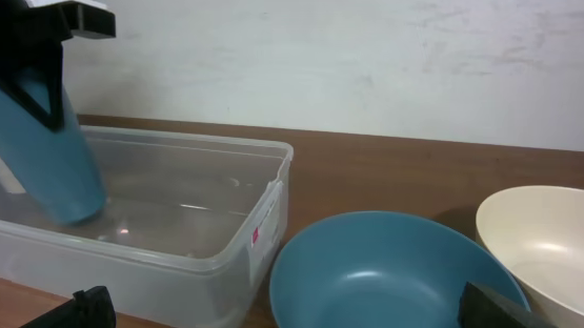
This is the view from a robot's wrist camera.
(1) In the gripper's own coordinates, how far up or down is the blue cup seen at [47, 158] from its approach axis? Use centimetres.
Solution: In the gripper's frame, the vertical correction needed to align with the blue cup seen at [47, 158] is 5.0 centimetres down.
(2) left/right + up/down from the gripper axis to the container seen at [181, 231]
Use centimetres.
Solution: To line the gripper up with the container seen at [181, 231] in its own frame, it should move 11.5 centimetres left and 15.1 centimetres down.
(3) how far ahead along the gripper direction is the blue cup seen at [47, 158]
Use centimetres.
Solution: Approx. 24.4 centimetres.
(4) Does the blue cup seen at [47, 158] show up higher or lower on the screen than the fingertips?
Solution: In the picture, the blue cup seen at [47, 158] appears higher than the fingertips.
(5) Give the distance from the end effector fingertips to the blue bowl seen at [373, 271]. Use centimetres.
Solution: About 24.0 centimetres from the blue bowl seen at [373, 271].
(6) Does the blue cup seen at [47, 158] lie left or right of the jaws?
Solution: Looks like left.
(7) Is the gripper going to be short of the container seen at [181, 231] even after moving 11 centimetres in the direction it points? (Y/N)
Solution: Y
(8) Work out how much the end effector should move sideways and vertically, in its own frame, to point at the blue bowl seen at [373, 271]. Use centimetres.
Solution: To line the gripper up with the blue bowl seen at [373, 271] in its own frame, it should move 8.6 centimetres right and 13.5 centimetres down.
